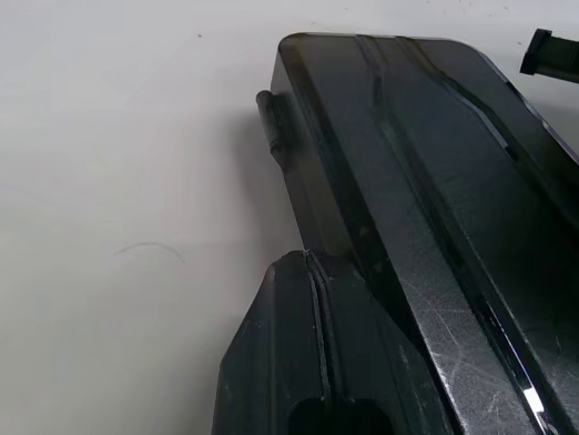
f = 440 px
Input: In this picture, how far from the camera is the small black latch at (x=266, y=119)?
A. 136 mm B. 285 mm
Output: A
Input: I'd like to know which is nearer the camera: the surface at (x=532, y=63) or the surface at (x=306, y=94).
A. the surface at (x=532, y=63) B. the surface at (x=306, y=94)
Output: B
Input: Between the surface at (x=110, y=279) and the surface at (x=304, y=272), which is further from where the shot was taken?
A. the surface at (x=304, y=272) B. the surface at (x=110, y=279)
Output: B
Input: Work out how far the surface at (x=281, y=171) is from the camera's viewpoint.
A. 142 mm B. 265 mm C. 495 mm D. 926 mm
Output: A
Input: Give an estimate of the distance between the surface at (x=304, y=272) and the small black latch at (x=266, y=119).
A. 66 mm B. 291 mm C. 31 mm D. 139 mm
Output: A
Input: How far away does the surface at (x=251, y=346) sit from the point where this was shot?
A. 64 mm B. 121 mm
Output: A
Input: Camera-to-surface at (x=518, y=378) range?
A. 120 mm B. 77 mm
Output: B
